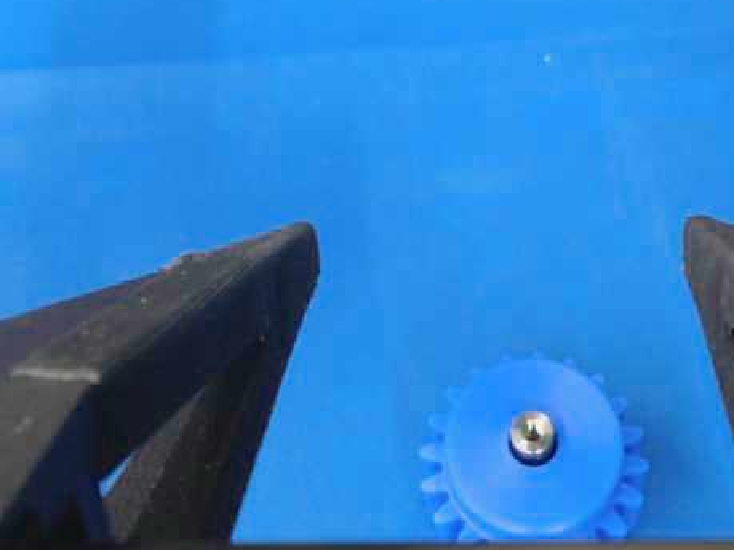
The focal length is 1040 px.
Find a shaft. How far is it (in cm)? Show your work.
Pixel: (530, 435)
Opposite edges: (533, 411), (533, 464)
Apparent size = 464 − 411 = 53 px
Actual size ≈ 1.4 cm
Depth = focal length × actual size / apparent size = 1040 × 1.4 / 53 = 27.5 cm
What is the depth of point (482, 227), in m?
0.362
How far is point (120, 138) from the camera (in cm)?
38.5
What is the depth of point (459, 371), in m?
0.333
